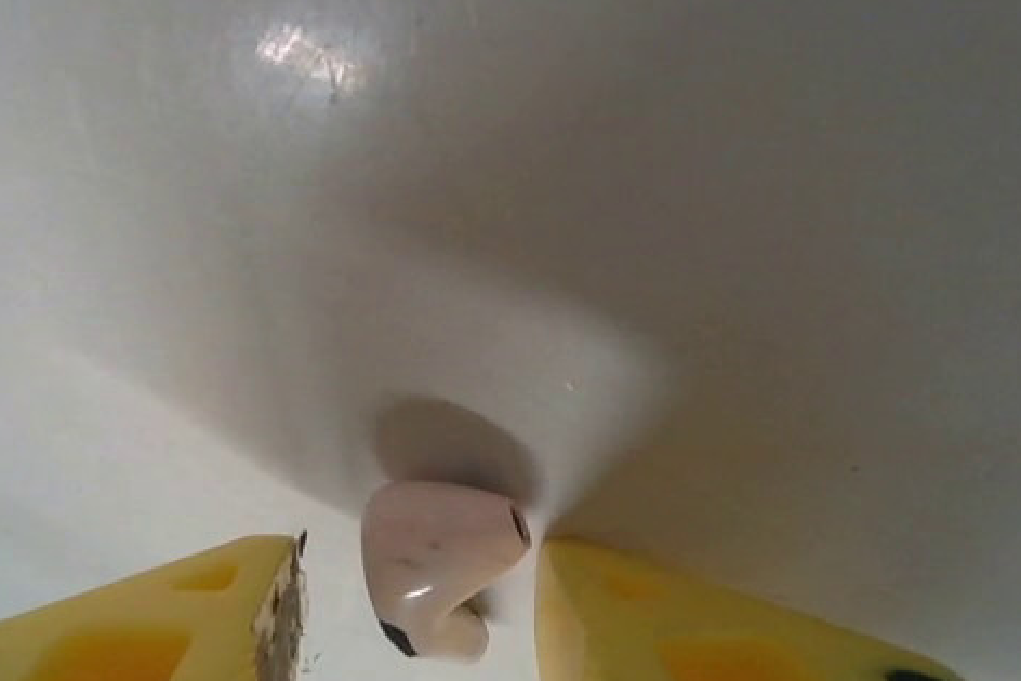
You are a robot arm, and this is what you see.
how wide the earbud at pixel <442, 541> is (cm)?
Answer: 1.3 cm.
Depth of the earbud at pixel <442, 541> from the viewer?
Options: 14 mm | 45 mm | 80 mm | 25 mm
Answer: 80 mm
